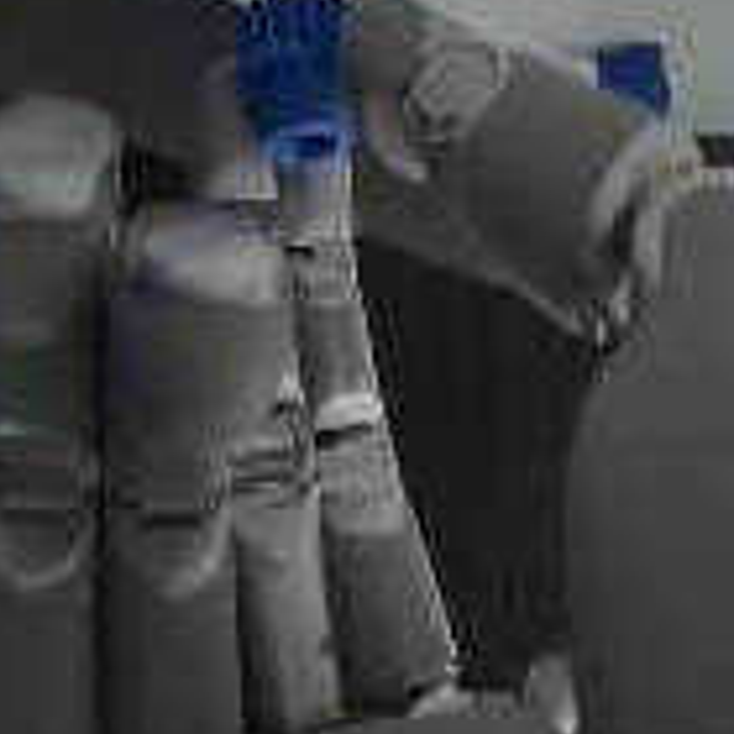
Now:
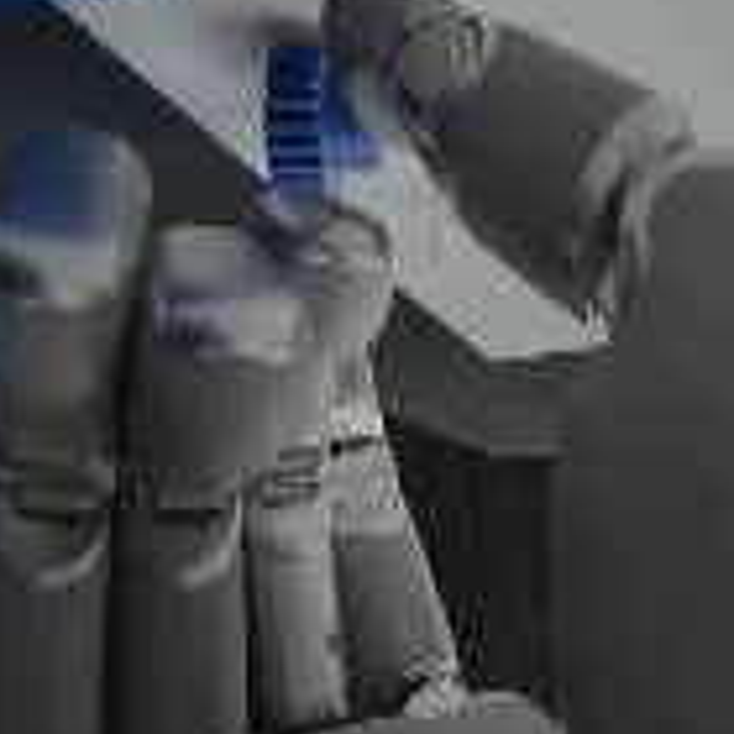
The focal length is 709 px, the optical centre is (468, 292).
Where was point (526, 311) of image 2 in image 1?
hidden
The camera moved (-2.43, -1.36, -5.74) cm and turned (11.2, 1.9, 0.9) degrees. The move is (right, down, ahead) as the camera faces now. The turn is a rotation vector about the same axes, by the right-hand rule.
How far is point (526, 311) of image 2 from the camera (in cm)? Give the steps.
Same point in image 1: hidden, so can't triangulate
Depth ≈ 26.8 cm
